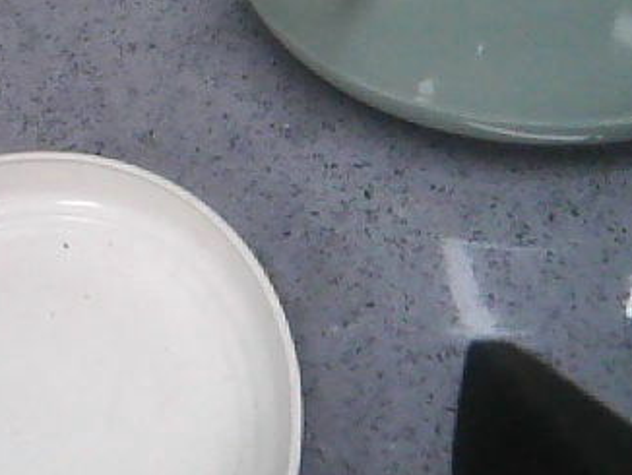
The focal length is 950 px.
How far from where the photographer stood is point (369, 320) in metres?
0.330

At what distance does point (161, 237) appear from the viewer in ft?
1.090

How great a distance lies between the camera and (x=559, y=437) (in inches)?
3.91

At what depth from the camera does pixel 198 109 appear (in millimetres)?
382

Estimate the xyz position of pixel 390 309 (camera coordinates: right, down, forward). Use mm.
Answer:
(24, 24, 332)

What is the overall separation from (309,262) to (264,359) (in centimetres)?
5.1

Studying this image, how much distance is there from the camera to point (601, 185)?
35.2 centimetres

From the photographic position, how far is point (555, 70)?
300mm

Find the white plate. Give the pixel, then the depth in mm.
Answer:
(63, 390), 313 mm

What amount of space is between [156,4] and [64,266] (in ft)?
0.457

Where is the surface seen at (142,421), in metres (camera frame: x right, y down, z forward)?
(-0.055, 0.059, 0.307)

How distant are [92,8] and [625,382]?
0.858 feet

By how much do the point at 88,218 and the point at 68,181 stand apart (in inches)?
0.60

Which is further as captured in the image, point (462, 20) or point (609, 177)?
point (609, 177)

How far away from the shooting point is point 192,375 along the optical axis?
31.3 cm

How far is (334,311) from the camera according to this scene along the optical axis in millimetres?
332

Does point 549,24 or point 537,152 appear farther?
point 537,152

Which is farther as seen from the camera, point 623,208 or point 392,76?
point 623,208
